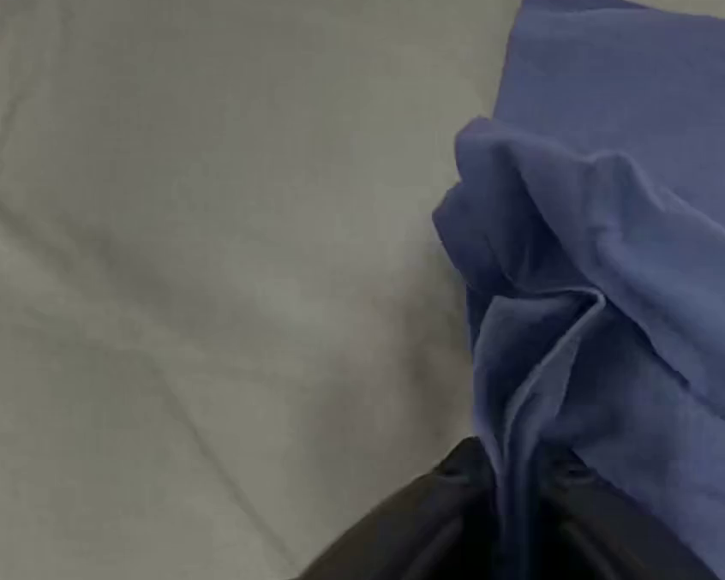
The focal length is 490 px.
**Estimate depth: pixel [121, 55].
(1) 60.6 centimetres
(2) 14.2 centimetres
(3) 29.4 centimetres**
3

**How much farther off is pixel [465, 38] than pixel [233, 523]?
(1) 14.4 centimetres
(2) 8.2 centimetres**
2

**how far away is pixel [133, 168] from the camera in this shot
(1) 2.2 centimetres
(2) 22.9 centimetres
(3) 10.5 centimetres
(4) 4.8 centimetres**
2

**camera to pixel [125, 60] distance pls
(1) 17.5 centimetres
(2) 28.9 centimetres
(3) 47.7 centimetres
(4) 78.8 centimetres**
2

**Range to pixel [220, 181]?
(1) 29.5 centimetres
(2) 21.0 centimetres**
2

